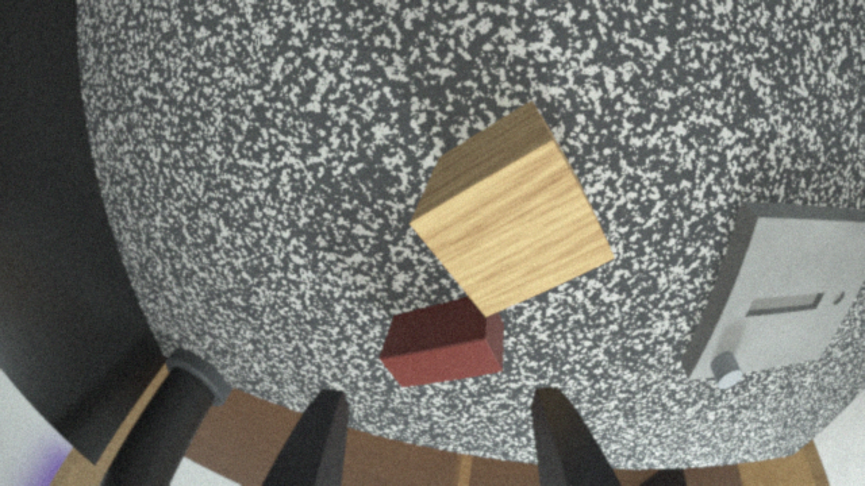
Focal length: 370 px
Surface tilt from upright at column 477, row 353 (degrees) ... 90
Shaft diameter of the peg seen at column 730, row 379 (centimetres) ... 2.2
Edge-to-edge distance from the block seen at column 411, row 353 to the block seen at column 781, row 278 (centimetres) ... 15.1
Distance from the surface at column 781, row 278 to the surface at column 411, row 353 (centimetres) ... 25.4
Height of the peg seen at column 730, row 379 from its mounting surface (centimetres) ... 1.9
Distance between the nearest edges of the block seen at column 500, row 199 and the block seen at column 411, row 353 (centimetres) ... 4.5
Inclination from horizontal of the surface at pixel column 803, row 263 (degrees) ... 0
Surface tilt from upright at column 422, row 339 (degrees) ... 0
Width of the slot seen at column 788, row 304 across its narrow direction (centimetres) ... 1.6
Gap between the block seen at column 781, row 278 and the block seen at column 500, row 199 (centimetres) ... 11.1
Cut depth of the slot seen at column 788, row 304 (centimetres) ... 0.7
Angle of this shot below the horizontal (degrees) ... 57
